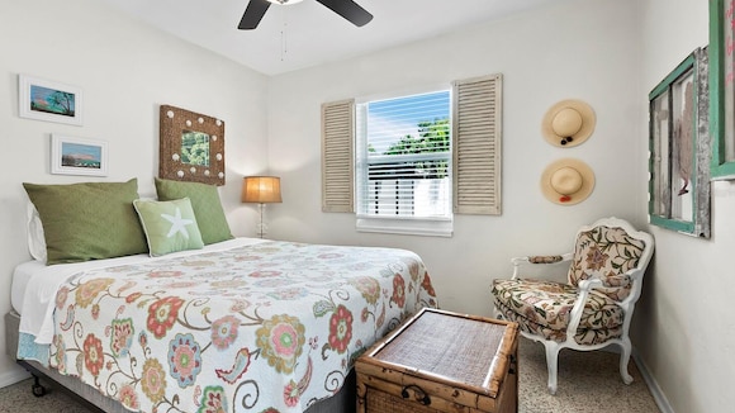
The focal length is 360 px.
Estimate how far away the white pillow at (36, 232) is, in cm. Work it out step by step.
Edge pixels: (30, 202), (39, 262)
True size ≈ 38.5 cm
Size in pixels = √((39 − 30)² + (262 − 202)²) = 61 px
Depth = focal length × true size ÷ size in pixels = 360 × 38.5 ÷ 61 = 227.2 cm
